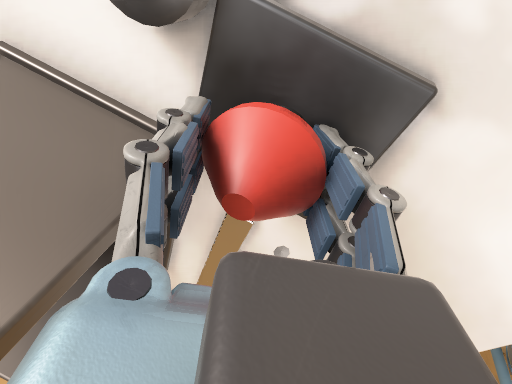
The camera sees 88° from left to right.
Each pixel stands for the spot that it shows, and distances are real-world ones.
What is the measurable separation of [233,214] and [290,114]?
5.2 centimetres

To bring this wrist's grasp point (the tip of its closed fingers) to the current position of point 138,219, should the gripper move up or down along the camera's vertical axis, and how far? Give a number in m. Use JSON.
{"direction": "down", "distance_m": 0.023}

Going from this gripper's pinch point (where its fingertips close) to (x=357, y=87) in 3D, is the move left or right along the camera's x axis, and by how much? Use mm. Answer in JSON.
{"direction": "right", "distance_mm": 51}

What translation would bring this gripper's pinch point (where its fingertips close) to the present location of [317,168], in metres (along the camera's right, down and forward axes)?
(0.027, 0.005, -0.026)

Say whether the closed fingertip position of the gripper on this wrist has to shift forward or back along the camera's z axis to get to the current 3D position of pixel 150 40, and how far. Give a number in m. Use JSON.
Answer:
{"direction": "forward", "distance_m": 0.024}

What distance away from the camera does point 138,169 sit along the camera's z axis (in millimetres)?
88

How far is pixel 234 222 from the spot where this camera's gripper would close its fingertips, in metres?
0.115

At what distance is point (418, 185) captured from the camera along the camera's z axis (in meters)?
0.173

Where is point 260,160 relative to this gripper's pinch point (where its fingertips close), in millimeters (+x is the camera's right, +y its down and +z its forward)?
(1, 2, -36)

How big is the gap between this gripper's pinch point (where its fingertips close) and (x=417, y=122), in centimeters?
9.3

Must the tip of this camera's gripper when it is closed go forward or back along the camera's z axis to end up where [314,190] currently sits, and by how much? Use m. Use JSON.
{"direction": "back", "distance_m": 0.019}

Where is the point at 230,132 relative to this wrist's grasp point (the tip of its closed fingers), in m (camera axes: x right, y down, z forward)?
(-0.013, -0.011, -0.028)

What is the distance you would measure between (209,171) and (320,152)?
0.177 feet

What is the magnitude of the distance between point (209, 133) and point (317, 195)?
62 millimetres

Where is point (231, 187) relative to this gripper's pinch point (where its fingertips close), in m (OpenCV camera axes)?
(-0.012, 0.014, -0.035)

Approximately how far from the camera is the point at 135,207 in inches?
2.83

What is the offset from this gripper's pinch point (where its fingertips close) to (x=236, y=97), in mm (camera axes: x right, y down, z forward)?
(-13, -43, 16)

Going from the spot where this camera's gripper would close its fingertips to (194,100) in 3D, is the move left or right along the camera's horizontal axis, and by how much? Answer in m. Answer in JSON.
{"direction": "left", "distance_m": 0.033}

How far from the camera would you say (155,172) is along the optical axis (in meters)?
0.083

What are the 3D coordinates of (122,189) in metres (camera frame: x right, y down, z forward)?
(-0.085, -0.002, 0.169)
